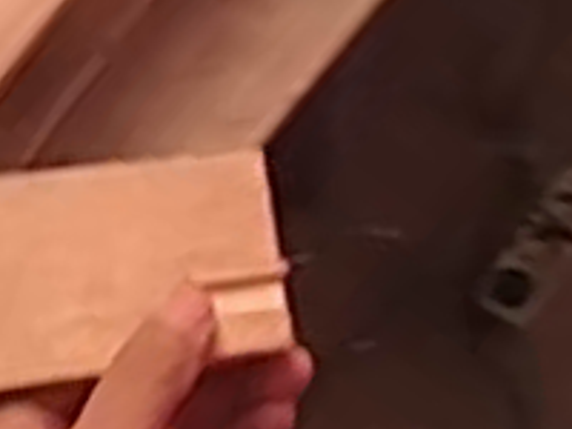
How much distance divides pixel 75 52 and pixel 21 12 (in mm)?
76

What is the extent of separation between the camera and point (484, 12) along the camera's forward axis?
5.160 ft

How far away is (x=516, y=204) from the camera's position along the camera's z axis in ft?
5.16

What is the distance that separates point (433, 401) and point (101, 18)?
843 millimetres

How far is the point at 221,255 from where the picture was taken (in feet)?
1.75

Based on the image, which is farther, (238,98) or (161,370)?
(238,98)

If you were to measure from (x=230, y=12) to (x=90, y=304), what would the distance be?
28.7 cm

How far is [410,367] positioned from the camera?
1.54 m

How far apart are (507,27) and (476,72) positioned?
0.171 feet

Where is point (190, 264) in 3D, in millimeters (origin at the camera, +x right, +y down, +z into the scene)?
(-29, 15, 531)

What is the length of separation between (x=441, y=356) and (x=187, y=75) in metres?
0.82

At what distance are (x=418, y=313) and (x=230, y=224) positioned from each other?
102.9 cm

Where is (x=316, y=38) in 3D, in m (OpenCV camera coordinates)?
(0.013, -0.079, 0.782)

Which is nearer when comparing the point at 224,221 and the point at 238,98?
the point at 224,221

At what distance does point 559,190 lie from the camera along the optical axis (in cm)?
157.3

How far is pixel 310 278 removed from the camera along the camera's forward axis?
1555 millimetres

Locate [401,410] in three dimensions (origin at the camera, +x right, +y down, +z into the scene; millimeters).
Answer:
(102, 173, 1539)

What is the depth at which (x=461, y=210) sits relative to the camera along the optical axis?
1571mm

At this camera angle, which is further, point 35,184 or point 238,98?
point 238,98

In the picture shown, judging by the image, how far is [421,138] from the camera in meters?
1.56

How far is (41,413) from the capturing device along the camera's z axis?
52.0cm
